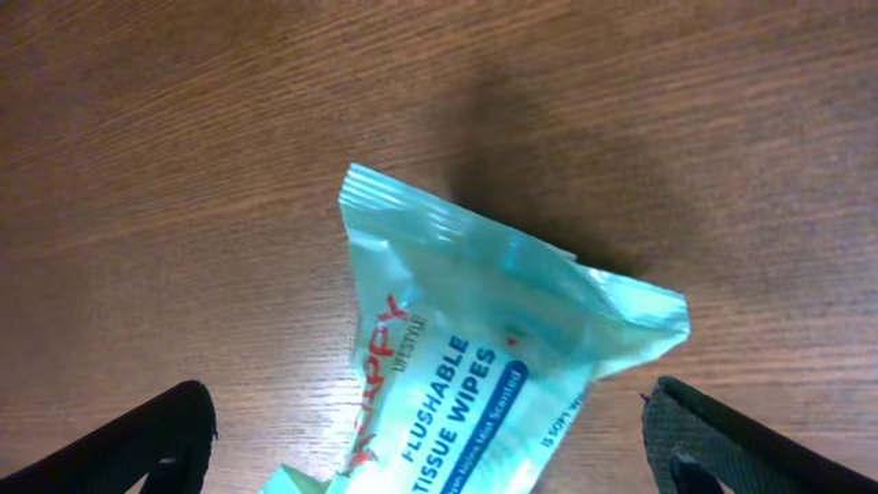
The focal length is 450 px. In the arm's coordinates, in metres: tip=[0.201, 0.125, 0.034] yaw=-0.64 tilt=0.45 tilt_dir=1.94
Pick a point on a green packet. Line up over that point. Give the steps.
Green packet: at (498, 324)
Going straight down, the gripper lands at: (435, 405)
Gap right in the picture ≈ 0.012 m
Gap up in the picture ≈ 0.019 m
Picture right, in the arm's axes = (cos(yaw), sin(yaw)) = (cos(-0.64), sin(-0.64)) = (0.802, -0.597)
Picture up, in the arm's axes = (-sin(yaw), cos(yaw)) = (0.597, 0.802)
Move = gap right * picture right + gap up * picture up = 0.012 * (0.802, -0.597) + 0.019 * (0.597, 0.802) = (0.021, 0.008) m
Goal = tip + move = (0.201, 0.125) + (0.021, 0.008) = (0.222, 0.133) m
Distance to move = sqrt(0.021^2 + 0.008^2) = 0.022 m
Lined up to begin with (within 0.02 m)? 0.022 >= 0.02, so no
